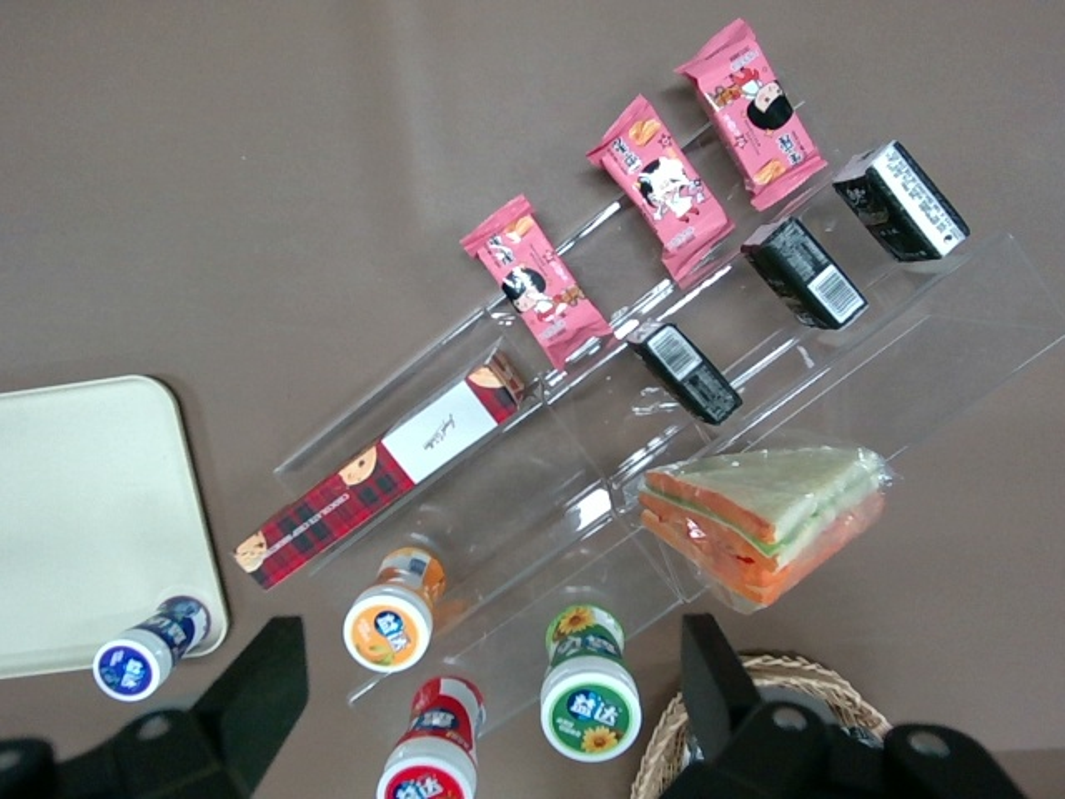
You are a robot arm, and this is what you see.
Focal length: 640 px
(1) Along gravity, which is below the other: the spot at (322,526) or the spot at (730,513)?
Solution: The spot at (322,526).
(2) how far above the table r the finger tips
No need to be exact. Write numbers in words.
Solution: Forty centimetres.
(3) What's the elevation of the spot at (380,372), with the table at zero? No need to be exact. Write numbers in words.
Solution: Zero centimetres.
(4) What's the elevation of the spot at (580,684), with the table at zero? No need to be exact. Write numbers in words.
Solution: Twenty-three centimetres.
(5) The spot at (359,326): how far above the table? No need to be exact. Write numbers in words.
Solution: Zero centimetres.
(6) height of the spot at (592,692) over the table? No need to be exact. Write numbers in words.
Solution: Twenty-three centimetres.
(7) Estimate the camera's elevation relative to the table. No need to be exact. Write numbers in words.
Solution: Fifty-five centimetres.
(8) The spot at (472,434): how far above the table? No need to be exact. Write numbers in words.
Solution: Eleven centimetres.
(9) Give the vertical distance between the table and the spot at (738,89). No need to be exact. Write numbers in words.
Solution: Seven centimetres.
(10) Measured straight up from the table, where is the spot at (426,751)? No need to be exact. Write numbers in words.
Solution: Twenty-two centimetres.
